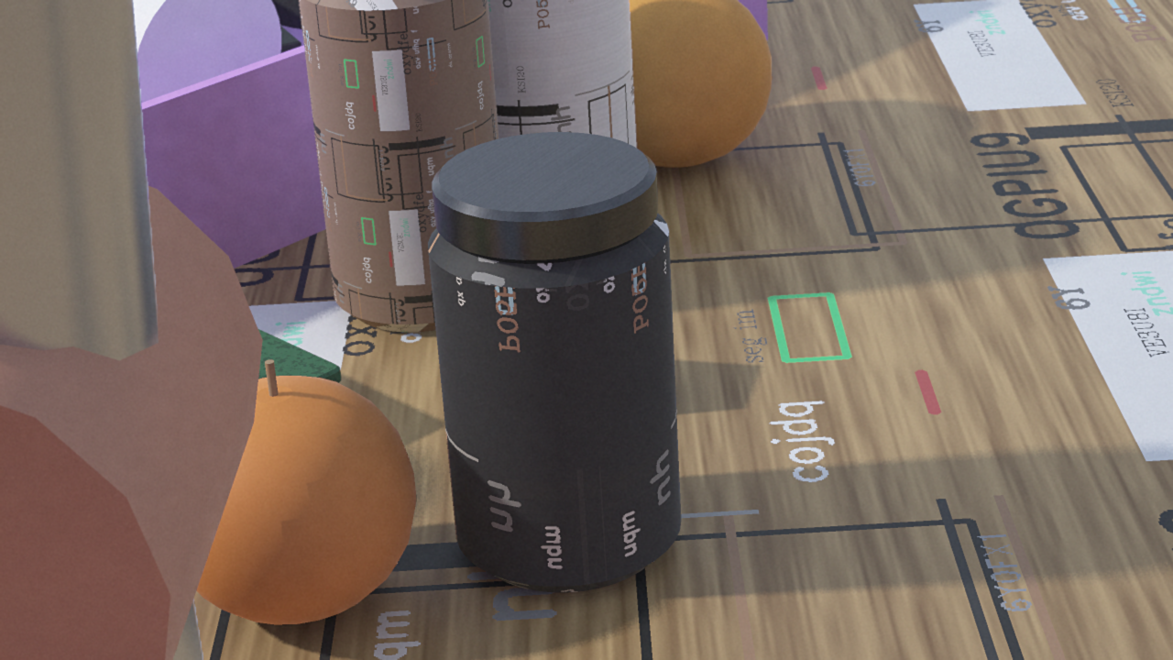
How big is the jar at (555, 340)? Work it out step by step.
Real size ≈ 13.0 cm
Edge pixels: (540, 133), (575, 591)
Apparent size = sqrt((575 - 540)^2 + (591 - 133)^2) = 459 px
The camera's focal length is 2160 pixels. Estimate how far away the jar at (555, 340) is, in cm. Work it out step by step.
Depth = focal length * real size / apparent size = 2160 * 13.0 / 459 = 61.2 cm
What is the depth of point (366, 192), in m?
0.753
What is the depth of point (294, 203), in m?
0.854
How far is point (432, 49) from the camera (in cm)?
73.1
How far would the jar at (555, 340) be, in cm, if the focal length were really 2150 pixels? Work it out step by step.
Depth = focal length * real size / apparent size = 2150 * 13.0 / 459 = 60.9 cm
